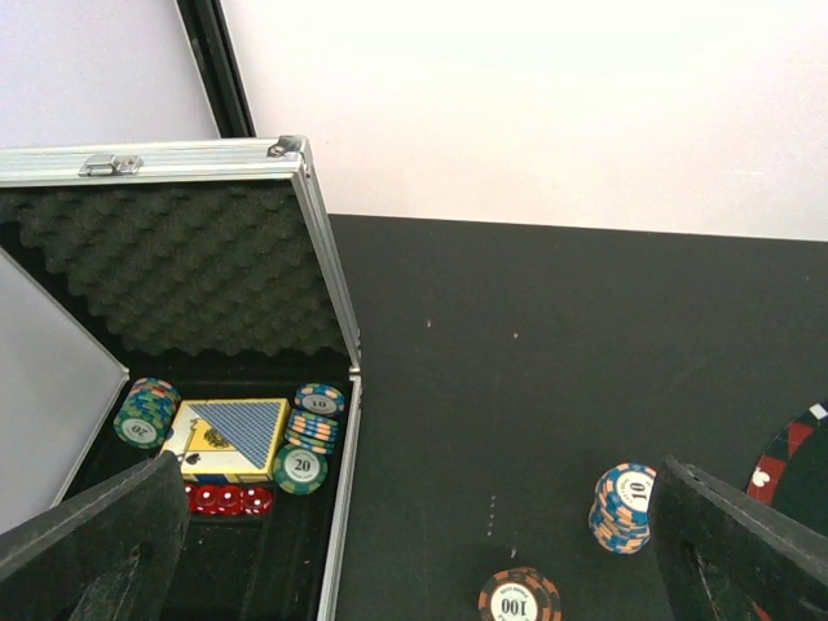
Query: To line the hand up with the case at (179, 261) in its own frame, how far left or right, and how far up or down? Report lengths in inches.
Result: 6.3 inches to the left and 1.6 inches down
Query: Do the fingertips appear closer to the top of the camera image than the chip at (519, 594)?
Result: yes
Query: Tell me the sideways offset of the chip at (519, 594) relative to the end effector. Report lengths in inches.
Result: 2.3 inches to the right
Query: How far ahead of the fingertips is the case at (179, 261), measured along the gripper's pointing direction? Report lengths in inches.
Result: 9.5 inches
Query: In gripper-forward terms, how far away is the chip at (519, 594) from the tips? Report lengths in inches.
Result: 4.8 inches
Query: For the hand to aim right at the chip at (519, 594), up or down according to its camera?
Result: down
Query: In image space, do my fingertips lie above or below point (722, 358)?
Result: below
